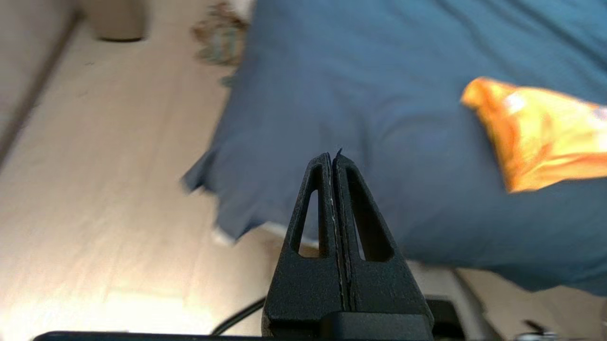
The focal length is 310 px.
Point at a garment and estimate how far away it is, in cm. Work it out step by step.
Location: (540, 135)
Opposite edges: (534, 87), (534, 190)
Size in pixels = 190 - 87 = 103 px
Actual size ≈ 14.8 cm
Depth = focal length · actual size / size in pixels = 310 · 14.8 / 103 = 44.5 cm
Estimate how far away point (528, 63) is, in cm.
50.7
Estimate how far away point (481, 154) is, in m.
0.43
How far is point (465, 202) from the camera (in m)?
0.42
